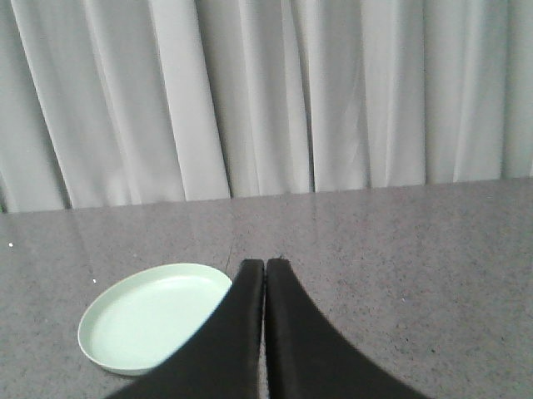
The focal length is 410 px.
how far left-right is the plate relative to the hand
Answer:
left 14 cm
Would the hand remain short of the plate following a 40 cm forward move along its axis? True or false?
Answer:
false
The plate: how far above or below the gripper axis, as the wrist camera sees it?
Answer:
down 25 cm
